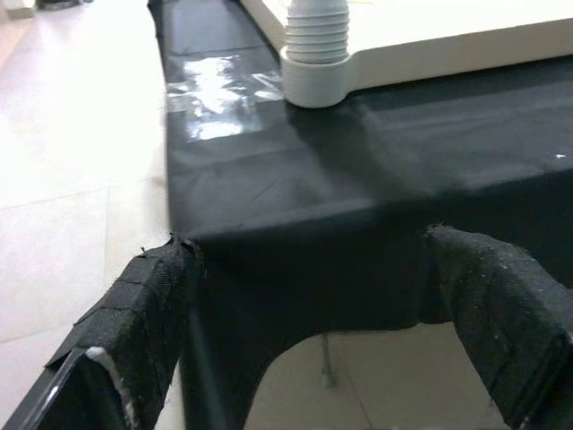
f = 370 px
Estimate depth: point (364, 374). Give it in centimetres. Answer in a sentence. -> In camera coordinates, point (364, 374) has a depth of 80.4cm.
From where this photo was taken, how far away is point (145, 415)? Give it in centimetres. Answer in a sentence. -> The z-distance from the camera to point (145, 415) is 7.2cm.
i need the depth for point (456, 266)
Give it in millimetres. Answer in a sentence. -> Measured from the camera, point (456, 266) is 90mm away.
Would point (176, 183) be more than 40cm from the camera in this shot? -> Nope.
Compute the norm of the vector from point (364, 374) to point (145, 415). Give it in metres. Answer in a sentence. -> The distance separating point (364, 374) and point (145, 415) is roughly 0.819m.
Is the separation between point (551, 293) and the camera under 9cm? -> Yep.
